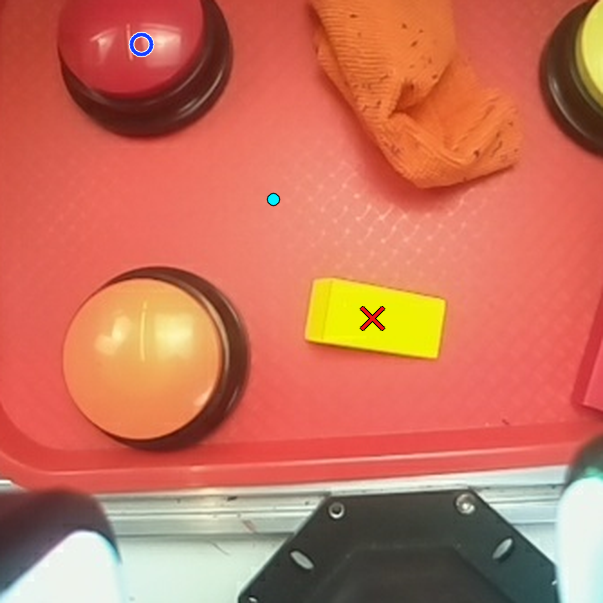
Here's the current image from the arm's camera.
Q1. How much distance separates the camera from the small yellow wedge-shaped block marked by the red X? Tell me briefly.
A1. Roughly 0.287 meters.

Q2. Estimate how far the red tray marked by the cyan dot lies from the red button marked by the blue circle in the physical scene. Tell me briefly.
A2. Roughly 0.096 meters.

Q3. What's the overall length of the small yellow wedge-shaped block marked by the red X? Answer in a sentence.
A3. I'd say 0.066 meters.

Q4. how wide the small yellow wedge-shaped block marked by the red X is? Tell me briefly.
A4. roughly 0.031 meters

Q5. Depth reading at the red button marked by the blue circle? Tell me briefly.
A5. Looks like 0.277 meters.

